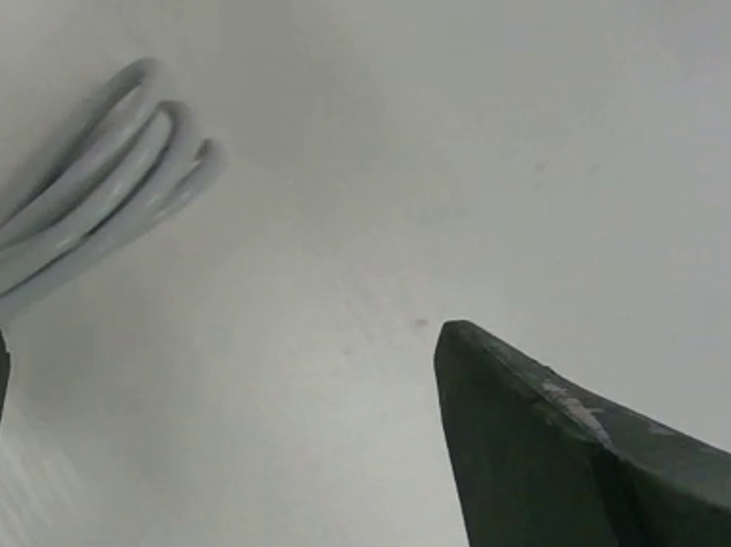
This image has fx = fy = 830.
Let me check the distance from the surface at <348, 290> to the surface at <42, 372>. [m] Tell me briefly.

A string stretched from the surface at <348, 290> to the surface at <42, 372> would measure 0.102 m.

What's the straight distance from the surface at <63, 6> over to the surface at <117, 98>, in m? Tell me briefly.

The surface at <117, 98> lies at a distance from the surface at <63, 6> of about 0.036 m.

Please determine how far apart the surface at <432, 465> and the surface at <405, 161> are. [m] Tell me briefly.

Going straight from the surface at <432, 465> to the surface at <405, 161> covers 0.103 m.

What's the depth to the surface at <42, 372>, in m? Tell me briefly.

Seen from the camera, the surface at <42, 372> lies at a depth of 0.246 m.

